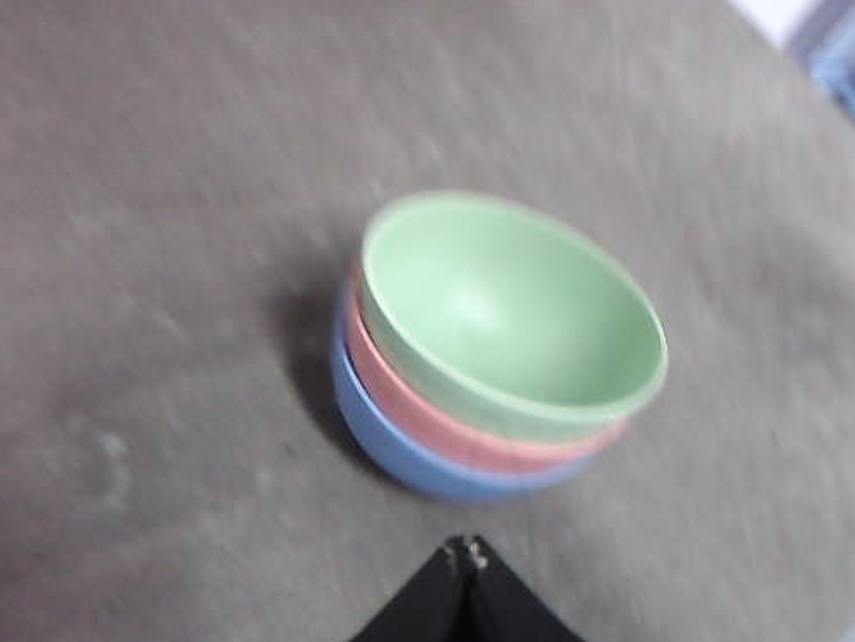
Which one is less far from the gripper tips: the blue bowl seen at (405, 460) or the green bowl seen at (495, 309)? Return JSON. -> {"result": "blue bowl"}
